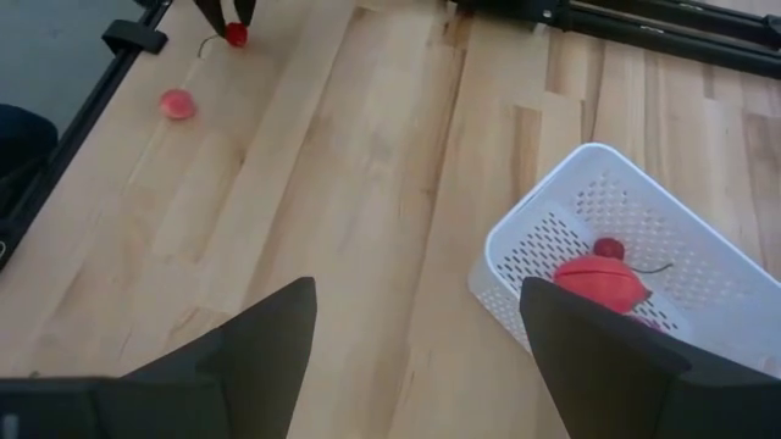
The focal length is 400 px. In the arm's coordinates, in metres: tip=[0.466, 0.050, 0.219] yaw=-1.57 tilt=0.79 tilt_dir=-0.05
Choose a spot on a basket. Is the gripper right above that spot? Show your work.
Basket: pixel (712, 305)
Spot straight below the gripper: (385, 364)
Gap right in the picture ~ 0.262 m
Gap up in the picture ~ 0.044 m
Picture right, in the arm's axes = (cos(yaw), sin(yaw)) = (cos(-1.57), sin(-1.57)) = (0.001, -1.000)
Picture up, in the arm's axes = (-sin(yaw), cos(yaw)) = (1.000, 0.001)
Move = gap right * picture right + gap up * picture up = 0.262 * (0.001, -1.000) + 0.044 * (1.000, 0.001) = (0.044, -0.262) m
Goal = tip + move = (0.466, 0.050) + (0.044, -0.262) = (0.510, -0.212) m
Length of the move = sqrt(0.044**2 + (-0.262)**2) = 0.266 m
Lined up (within 0.02 m)? 0.266 >= 0.02, so no
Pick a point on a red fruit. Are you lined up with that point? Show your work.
Red fruit: pixel (608, 248)
Spot straight below the gripper: (385, 364)
Gap right in the picture ~ 0.194 m
Gap up in the picture ~ 0.097 m
Picture right, in the arm's axes = (cos(yaw), sin(yaw)) = (cos(-1.57), sin(-1.57)) = (0.001, -1.000)
Picture up, in the arm's axes = (-sin(yaw), cos(yaw)) = (1.000, 0.001)
Move = gap right * picture right + gap up * picture up = 0.194 * (0.001, -1.000) + 0.097 * (1.000, 0.001) = (0.097, -0.194) m
Goal = tip + move = (0.466, 0.050) + (0.097, -0.194) = (0.563, -0.144) m
Length of the move = sqrt(0.097**2 + (-0.194)**2) = 0.217 m
Lined up (within 0.02 m)? 0.217 >= 0.02, so no
